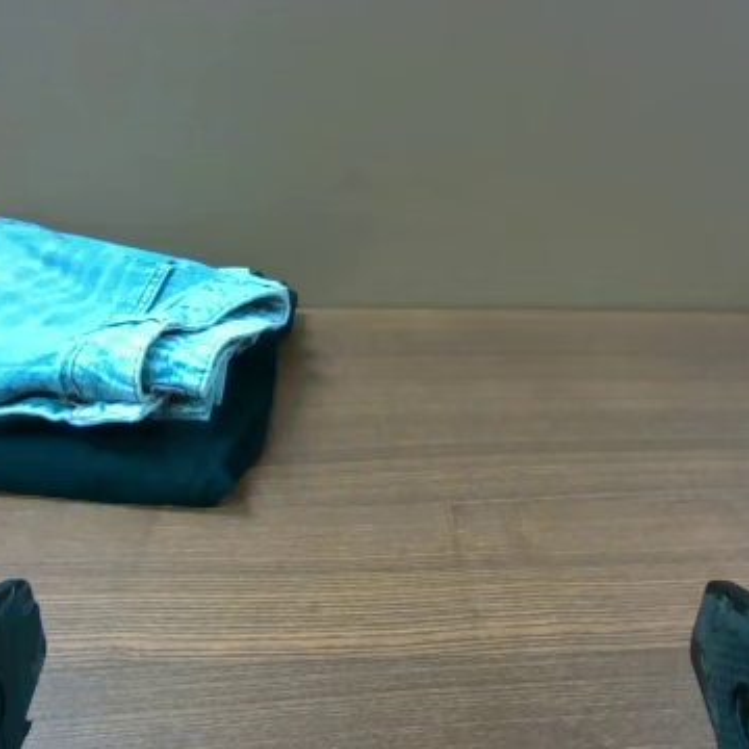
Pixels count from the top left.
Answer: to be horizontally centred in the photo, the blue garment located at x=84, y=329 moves right.
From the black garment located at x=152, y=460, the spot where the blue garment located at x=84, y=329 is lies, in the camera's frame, 50 mm to the left, 75 mm up and 26 mm forward.
